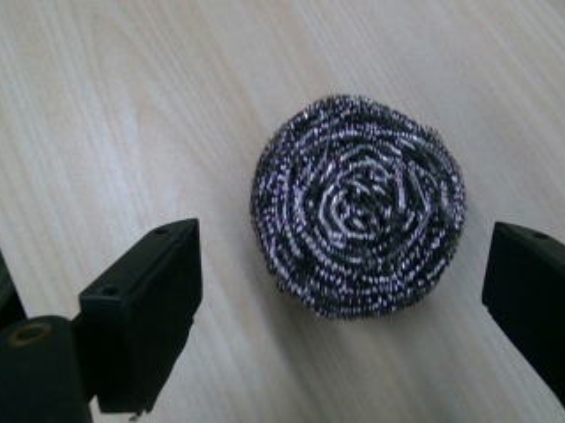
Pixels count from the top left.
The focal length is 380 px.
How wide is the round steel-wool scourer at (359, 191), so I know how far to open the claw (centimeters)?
5.6
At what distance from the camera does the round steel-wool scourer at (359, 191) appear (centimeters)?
9.7
